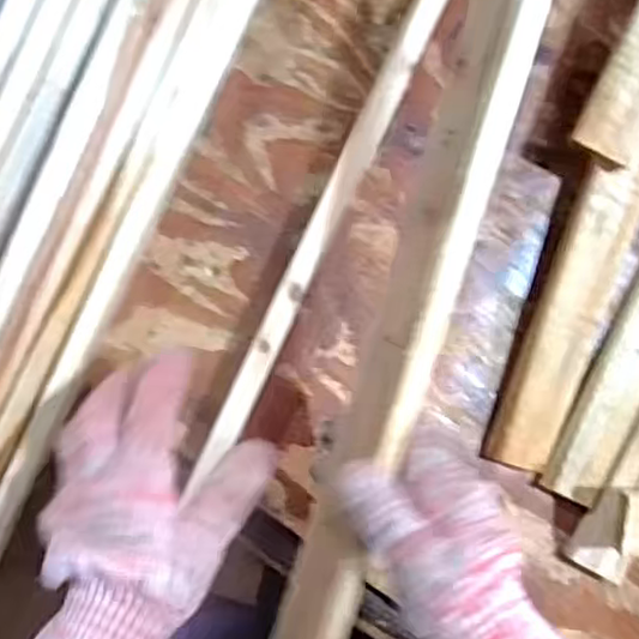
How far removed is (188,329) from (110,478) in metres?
0.167

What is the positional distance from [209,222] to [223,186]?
25mm

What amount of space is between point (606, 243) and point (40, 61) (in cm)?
35.7

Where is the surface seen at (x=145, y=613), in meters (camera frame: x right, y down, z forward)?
(-0.080, 0.136, 0.359)

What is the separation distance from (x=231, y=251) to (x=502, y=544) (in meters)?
0.263

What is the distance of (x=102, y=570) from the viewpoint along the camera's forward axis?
0.359 meters

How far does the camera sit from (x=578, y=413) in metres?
0.537

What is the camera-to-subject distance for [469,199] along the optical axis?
0.393 m

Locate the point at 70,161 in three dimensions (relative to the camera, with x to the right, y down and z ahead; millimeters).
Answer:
(-138, -85, 451)

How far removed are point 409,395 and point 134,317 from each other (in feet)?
0.699

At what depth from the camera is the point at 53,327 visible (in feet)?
1.601

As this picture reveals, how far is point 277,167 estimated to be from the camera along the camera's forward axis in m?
0.536

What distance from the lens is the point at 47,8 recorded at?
0.453 m

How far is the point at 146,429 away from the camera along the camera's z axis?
0.393 m

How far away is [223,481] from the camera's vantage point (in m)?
0.383

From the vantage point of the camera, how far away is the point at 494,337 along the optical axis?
1.799 ft

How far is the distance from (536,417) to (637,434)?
0.072 metres

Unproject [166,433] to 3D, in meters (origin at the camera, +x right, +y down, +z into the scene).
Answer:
(-0.076, 0.058, 0.396)

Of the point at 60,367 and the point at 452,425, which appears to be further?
the point at 452,425

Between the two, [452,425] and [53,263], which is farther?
[452,425]
